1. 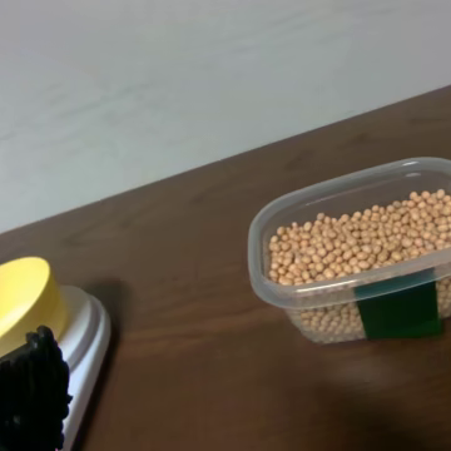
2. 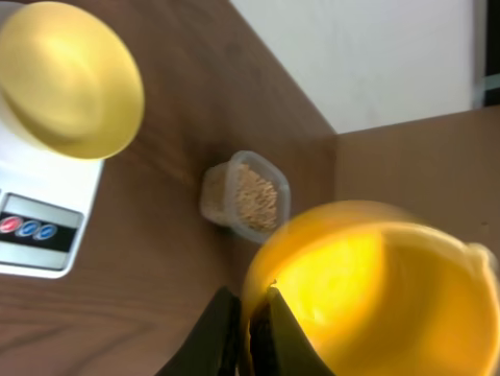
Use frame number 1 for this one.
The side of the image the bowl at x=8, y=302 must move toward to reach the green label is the right.
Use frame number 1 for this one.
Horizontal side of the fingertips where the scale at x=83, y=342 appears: left
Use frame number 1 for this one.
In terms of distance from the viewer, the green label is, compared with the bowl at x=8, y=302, closer.
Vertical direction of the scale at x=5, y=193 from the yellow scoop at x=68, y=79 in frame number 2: down
